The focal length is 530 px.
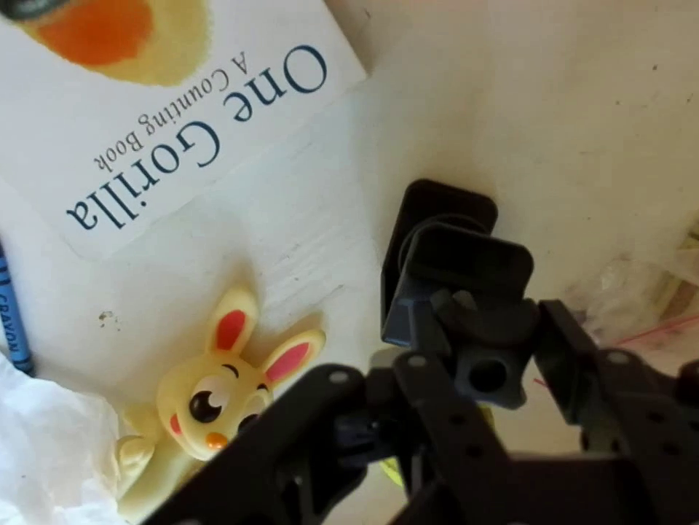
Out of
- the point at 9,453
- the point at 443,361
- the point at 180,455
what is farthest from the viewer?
the point at 9,453

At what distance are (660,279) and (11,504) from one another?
0.382m

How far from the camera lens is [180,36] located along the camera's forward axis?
21.8cm

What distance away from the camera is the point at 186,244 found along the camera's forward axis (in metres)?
0.267

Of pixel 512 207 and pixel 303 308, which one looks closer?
pixel 512 207

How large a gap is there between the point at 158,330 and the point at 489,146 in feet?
0.627

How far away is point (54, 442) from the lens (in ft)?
1.006

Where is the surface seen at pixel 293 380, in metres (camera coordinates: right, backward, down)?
(-0.030, -0.292, 0.064)

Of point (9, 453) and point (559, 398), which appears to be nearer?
point (559, 398)

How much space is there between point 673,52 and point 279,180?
0.183m

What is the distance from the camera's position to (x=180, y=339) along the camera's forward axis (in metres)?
0.288

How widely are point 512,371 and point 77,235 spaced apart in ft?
0.673

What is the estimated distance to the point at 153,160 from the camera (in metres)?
0.239

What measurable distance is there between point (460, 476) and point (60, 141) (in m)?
0.227

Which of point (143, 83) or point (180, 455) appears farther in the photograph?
point (180, 455)

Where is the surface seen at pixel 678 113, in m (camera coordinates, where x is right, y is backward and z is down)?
(0.149, -0.231, -0.068)

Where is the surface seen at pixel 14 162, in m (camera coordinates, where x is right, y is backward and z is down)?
(-0.144, -0.245, -0.043)

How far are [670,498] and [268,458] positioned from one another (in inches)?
2.50

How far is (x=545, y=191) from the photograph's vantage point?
0.248 m

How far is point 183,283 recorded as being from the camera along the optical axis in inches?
10.84

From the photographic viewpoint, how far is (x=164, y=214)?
249 mm

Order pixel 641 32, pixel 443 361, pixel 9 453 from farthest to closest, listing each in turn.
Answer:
pixel 9 453
pixel 641 32
pixel 443 361

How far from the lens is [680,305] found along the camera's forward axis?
26.9cm
